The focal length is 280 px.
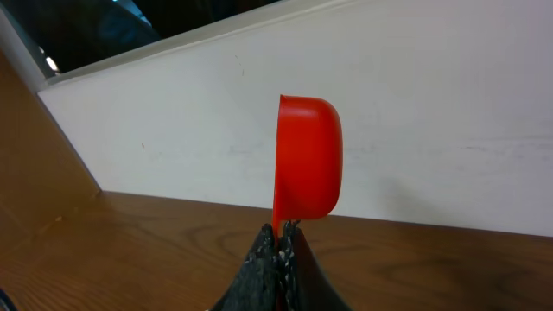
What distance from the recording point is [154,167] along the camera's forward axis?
72.4cm

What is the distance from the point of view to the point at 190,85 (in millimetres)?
527

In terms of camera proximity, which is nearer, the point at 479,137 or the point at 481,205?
the point at 479,137

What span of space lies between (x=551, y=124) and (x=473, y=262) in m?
0.196

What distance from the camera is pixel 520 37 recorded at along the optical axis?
0.967 ft

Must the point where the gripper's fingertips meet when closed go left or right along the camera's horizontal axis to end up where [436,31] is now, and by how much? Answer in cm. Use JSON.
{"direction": "right", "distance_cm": 19.0}

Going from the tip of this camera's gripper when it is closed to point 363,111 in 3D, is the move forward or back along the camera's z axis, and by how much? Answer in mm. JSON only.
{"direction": "forward", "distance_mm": 313}

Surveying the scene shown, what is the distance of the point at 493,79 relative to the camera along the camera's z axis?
0.322 metres

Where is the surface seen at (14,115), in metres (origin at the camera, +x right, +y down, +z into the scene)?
(-0.719, -0.108, 0.769)

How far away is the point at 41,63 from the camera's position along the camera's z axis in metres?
0.806

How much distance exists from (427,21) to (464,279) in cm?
32.8

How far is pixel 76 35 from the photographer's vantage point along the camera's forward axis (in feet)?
2.400

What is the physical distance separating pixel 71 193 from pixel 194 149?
0.559m

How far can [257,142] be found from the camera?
0.525 meters

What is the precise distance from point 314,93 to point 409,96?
133 millimetres

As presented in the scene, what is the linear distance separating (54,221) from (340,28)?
0.965 meters

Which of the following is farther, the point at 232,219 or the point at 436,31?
the point at 232,219

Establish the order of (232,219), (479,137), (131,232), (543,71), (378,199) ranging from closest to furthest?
(543,71)
(479,137)
(378,199)
(232,219)
(131,232)

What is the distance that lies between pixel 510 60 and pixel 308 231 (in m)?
0.377

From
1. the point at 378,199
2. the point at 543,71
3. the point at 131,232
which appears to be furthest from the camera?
the point at 131,232

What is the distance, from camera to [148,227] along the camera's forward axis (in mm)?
676

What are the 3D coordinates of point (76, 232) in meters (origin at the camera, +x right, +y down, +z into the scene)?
(-0.533, 0.212, 0.749)

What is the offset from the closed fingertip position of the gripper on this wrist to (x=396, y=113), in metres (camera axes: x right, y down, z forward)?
(0.171, -0.092, 0.295)

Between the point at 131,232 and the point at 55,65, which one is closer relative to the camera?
the point at 131,232

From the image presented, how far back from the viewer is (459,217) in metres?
0.425

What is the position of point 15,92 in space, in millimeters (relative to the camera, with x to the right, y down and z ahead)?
(-719, -171, 771)

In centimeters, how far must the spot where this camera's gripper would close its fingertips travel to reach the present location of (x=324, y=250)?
40.3
